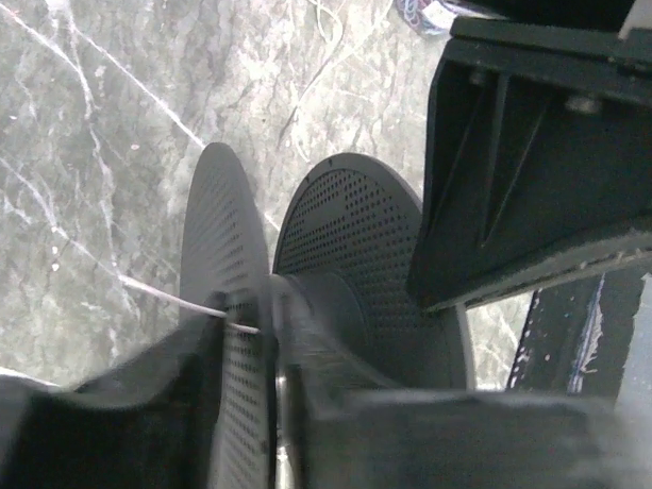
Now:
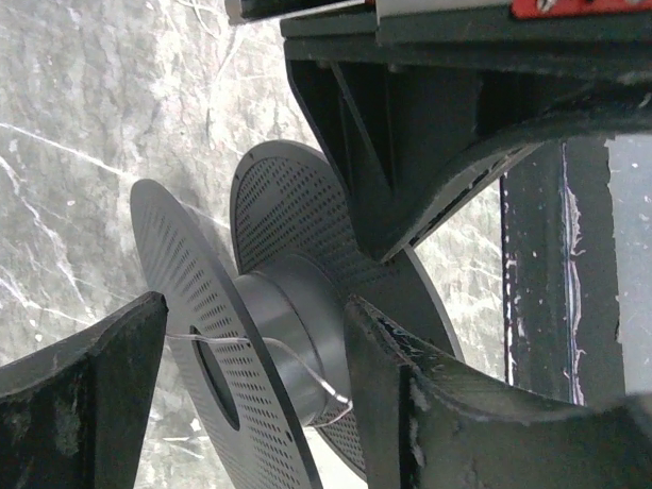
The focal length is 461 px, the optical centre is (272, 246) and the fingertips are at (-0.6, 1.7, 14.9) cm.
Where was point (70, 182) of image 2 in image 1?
[142, 127]
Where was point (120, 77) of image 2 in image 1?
[225, 45]
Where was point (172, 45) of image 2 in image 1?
[284, 34]
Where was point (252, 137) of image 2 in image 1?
[328, 149]
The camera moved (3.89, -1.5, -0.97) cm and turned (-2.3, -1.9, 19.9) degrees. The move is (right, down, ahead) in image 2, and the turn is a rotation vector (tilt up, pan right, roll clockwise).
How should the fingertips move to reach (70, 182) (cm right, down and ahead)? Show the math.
Match in image 1: (142, 127)
Lens distortion: small
Corrected for the turn = (142, 127) rotated by (2.3, 1.9, -19.9) degrees = (121, 158)
Shift in x = 121 - 70 = 51 px
Pixels from centre = 121 - 272 = -151 px
Depth = (focal length · move right - pixels from centre · move ahead) / shift = (461 · 3.89 - (-151) · (-0.97)) / 51 = (1793.29 - 146.47) / 51 = 1646.82 / 51 = 32.3 cm
Right of the camera = (x - centre x) · depth / focal length = (70 - 272) · 32.3 / 461 = -14.2 cm
Down from the camera = (y - centre y) · depth / focal length = (182 - 246) · 32.3 / 461 = -4.5 cm
From the fingertips = (right, down, depth) - fingertips = (-14.2, -4.5, 32.3) - (-0.6, 1.7, 14.9) = (-13.6, -6.2, 17.4) cm
Would the fingertips close on that exact spot? no
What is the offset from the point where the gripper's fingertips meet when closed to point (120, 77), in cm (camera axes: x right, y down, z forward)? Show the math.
Match in image 1: (225, 45)
Lens distortion: small
Corrected for the turn = (225, 45) rotated by (2.3, 1.9, -19.9) degrees = (170, 50)
Shift in x = 170 - 120 = 50 px
Pixels from centre = 170 - 272 = -102 px
Depth = (focal length · move right - pixels from centre · move ahead) / shift = (461 · 3.89 - (-102) · (-0.97)) / 50 = (1793.29 - 98.94) / 50 = 1694.35 / 50 = 33.9 cm
Right of the camera = (x - centre x) · depth / focal length = (120 - 272) · 33.9 / 461 = -11.2 cm
Down from the camera = (y - centre y) · depth / focal length = (77 - 246) · 33.9 / 461 = -12.4 cm
From the fingertips = (right, down, depth) - fingertips = (-11.2, -12.4, 33.9) - (-0.6, 1.7, 14.9) = (-10.6, -14.1, 19.0) cm
Would the fingertips close on that exact spot? no
